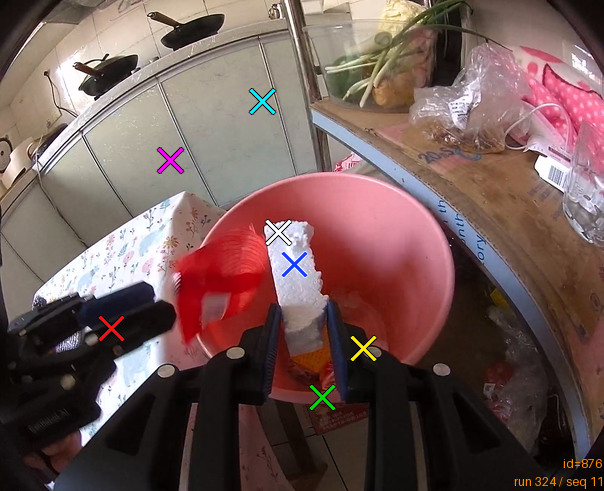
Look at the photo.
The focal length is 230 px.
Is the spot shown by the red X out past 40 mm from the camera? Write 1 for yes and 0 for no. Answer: 1
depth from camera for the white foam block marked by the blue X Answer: 139 mm
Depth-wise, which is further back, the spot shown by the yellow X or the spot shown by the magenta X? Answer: the spot shown by the magenta X
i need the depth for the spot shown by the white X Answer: 153 mm
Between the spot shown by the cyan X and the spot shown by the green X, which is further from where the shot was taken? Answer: the spot shown by the cyan X
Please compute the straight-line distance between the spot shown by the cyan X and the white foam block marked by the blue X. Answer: 854 mm
